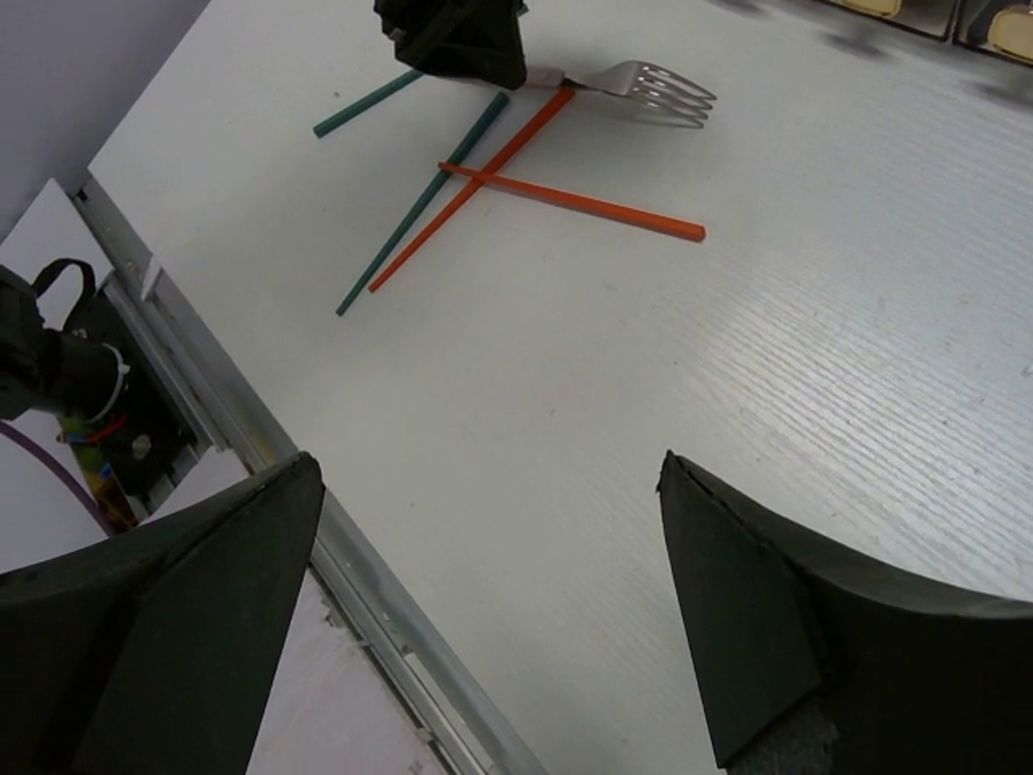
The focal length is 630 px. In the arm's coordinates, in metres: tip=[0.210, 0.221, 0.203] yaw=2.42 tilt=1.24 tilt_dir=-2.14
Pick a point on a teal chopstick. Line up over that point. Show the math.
Teal chopstick: pixel (428, 192)
Where the gripper would land: (659, 542)
Gap right in the image ≈ -0.142 m
Gap up in the image ≈ 0.239 m
Image right, in the arm's axes = (cos(yaw), sin(yaw)) = (cos(2.42), sin(2.42)) = (-0.751, 0.661)
Image up, in the arm's axes = (-sin(yaw), cos(yaw)) = (-0.661, -0.751)
Move = gap right * image right + gap up * image up = -0.142 * (-0.751, 0.661) + 0.239 * (-0.661, -0.751) = (-0.051, -0.273) m
Target = tip + move = (0.210, 0.221) + (-0.051, -0.273) = (0.159, -0.052) m
Distance to move = sqrt((-0.051)^2 + (-0.273)^2) = 0.278 m
Lined up before the move (within 0.02 m)? 0.278 >= 0.02, so no
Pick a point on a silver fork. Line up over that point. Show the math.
Silver fork: pixel (651, 84)
Where the gripper would land: (659, 542)
Gap right in the image ≈ 0.014 m
Gap up in the image ≈ 0.268 m
Image right, in the arm's axes = (cos(yaw), sin(yaw)) = (cos(2.42), sin(2.42)) = (-0.751, 0.661)
Image up, in the arm's axes = (-sin(yaw), cos(yaw)) = (-0.661, -0.751)
Move = gap right * image right + gap up * image up = 0.014 * (-0.751, 0.661) + 0.268 * (-0.661, -0.751) = (-0.188, -0.192) m
Target = tip + move = (0.210, 0.221) + (-0.188, -0.192) = (0.022, 0.029) m
Distance to move = sqrt((-0.188)^2 + (-0.192)^2) = 0.269 m
Lined up before the move (within 0.02 m)? 0.269 >= 0.02, so no
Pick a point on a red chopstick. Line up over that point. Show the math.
Red chopstick: pixel (565, 96)
Where the gripper would land: (659, 542)
Gap right in the image ≈ -0.040 m
Gap up in the image ≈ 0.282 m
Image right, in the arm's axes = (cos(yaw), sin(yaw)) = (cos(2.42), sin(2.42)) = (-0.751, 0.661)
Image up, in the arm's axes = (-sin(yaw), cos(yaw)) = (-0.661, -0.751)
Move = gap right * image right + gap up * image up = -0.040 * (-0.751, 0.661) + 0.282 * (-0.661, -0.751) = (-0.156, -0.238) m
Target = tip + move = (0.210, 0.221) + (-0.156, -0.238) = (0.054, -0.017) m
Distance to move = sqrt((-0.156)^2 + (-0.238)^2) = 0.285 m
Lined up before the move (within 0.02 m)? 0.285 >= 0.02, so no
